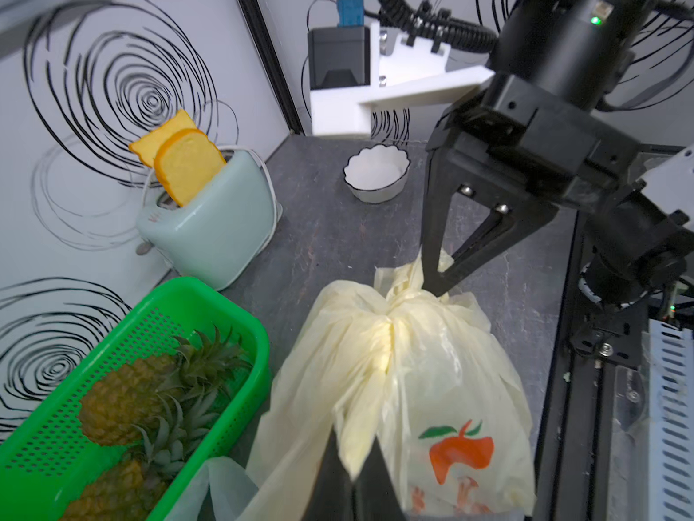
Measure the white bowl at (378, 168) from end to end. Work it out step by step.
Real span ~ 13.5 cm
Opposite edges: (346, 183), (409, 165)
Span in the image = sqrt((409 - 346)**2 + (183 - 165)**2) = 66 px
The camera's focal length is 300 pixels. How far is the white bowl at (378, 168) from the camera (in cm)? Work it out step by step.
Distance from the camera = focal length * real span / span in the image = 300 * 13.5 / 66 = 61.4 cm
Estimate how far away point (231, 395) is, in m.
0.42
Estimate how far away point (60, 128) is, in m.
0.49
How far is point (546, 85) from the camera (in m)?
0.13
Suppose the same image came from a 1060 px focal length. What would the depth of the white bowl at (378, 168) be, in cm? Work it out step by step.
Distance from the camera = focal length * real span / span in the image = 1060 * 13.5 / 66 = 216.8 cm
